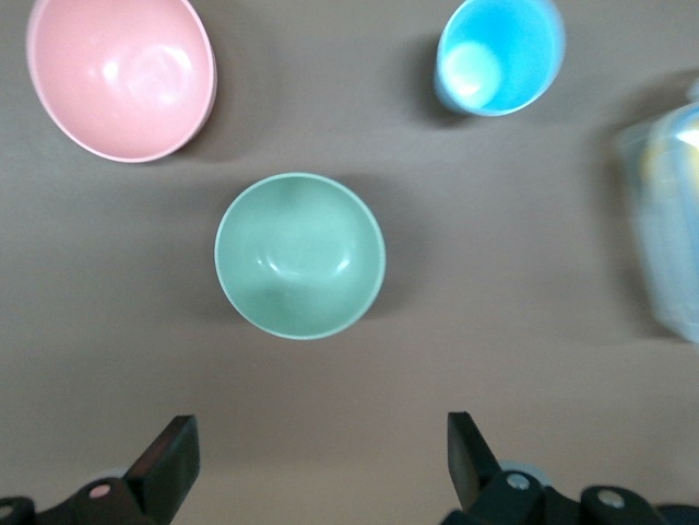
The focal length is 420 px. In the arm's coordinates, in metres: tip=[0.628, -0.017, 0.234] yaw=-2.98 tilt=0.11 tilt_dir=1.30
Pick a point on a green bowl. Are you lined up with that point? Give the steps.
Green bowl: at (298, 254)
Spot straight below the gripper: (349, 278)
Offset right in the image ~ -0.046 m
Offset up in the image ~ 0.020 m
Image right, in the arm's axes = (cos(yaw), sin(yaw)) = (cos(-2.98), sin(-2.98)) = (-0.987, -0.161)
Image up, in the arm's axes = (-sin(yaw), cos(yaw)) = (0.161, -0.987)
Move = offset right * image right + offset up * image up = -0.046 * (-0.987, -0.161) + 0.020 * (0.161, -0.987) = (0.049, -0.012) m
Target = tip + move = (0.628, -0.017) + (0.049, -0.012) = (0.677, -0.029) m
Distance to move = sqrt(0.049**2 + (-0.012)**2) = 0.050 m
Lined up (within 0.02 m)? 0.050 >= 0.02, so no
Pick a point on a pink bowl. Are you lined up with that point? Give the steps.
Pink bowl: at (119, 77)
Spot straight below the gripper: (349, 278)
Offset right in the image ~ -0.195 m
Offset up in the image ~ 0.174 m
Image right, in the arm's axes = (cos(yaw), sin(yaw)) = (cos(-2.98), sin(-2.98)) = (-0.987, -0.161)
Image up, in the arm's axes = (-sin(yaw), cos(yaw)) = (0.161, -0.987)
Move = offset right * image right + offset up * image up = -0.195 * (-0.987, -0.161) + 0.174 * (0.161, -0.987) = (0.220, -0.140) m
Target = tip + move = (0.628, -0.017) + (0.220, -0.140) = (0.848, -0.157) m
Distance to move = sqrt(0.220**2 + (-0.140)**2) = 0.261 m
Lined up (within 0.02 m)? 0.261 >= 0.02, so no
